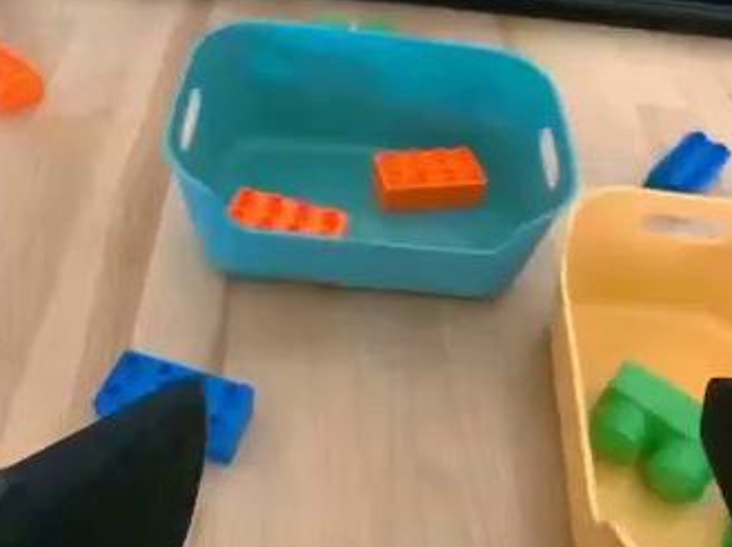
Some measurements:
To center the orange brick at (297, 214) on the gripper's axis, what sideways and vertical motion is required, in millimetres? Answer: left: 60 mm, down: 46 mm
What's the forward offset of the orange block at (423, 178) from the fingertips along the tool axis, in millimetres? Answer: 316 mm
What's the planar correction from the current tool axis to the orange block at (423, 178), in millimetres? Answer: right: 10 mm, down: 35 mm
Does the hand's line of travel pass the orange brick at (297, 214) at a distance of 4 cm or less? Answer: no
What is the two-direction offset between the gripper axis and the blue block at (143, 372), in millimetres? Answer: left: 119 mm, down: 93 mm
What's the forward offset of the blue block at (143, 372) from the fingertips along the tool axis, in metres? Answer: 0.187 m
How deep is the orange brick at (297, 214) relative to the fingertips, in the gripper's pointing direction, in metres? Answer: 0.279 m
